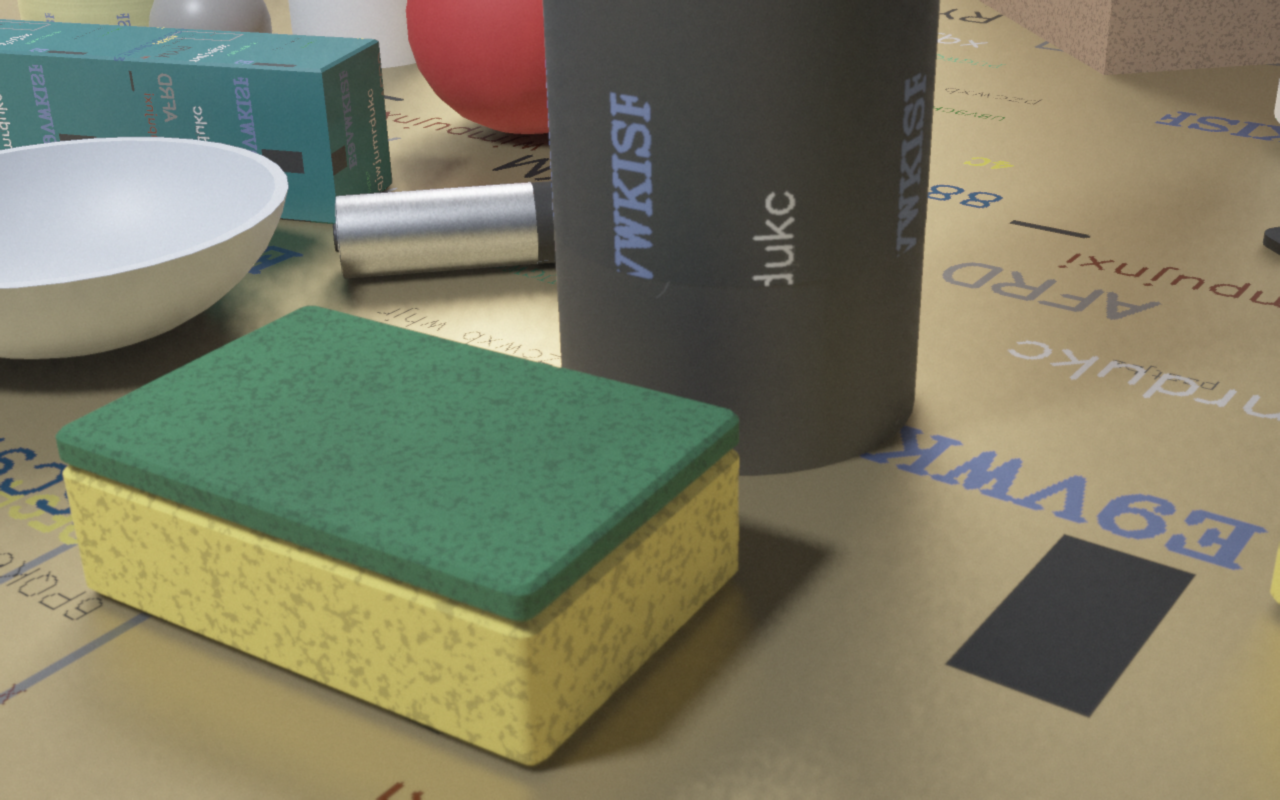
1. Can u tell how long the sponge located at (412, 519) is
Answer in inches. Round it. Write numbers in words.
four inches
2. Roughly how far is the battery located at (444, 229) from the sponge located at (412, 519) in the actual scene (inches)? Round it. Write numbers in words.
seven inches
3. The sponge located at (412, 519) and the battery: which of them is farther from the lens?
the battery
